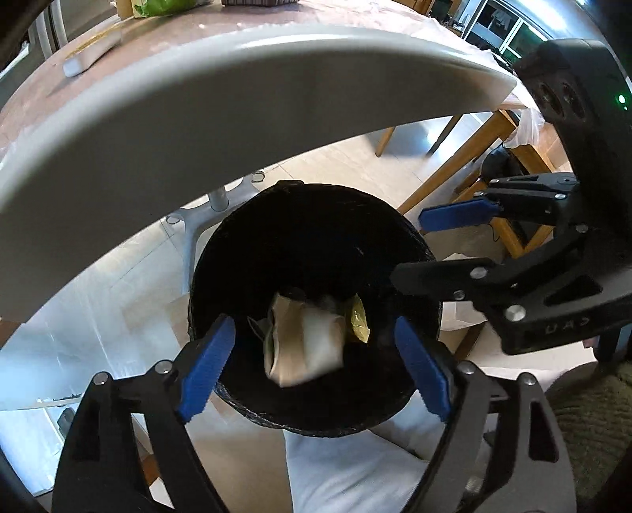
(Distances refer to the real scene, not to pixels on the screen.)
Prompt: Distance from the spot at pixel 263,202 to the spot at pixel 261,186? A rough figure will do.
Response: 0.85 m.

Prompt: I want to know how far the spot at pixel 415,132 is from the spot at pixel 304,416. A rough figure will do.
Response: 1.68 m.

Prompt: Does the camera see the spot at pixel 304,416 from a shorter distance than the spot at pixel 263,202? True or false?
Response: True.

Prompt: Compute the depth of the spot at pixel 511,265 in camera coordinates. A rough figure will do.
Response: 0.07 m.

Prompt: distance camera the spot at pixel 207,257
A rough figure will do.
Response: 0.19 m.

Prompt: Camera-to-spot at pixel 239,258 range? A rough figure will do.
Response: 0.23 m.

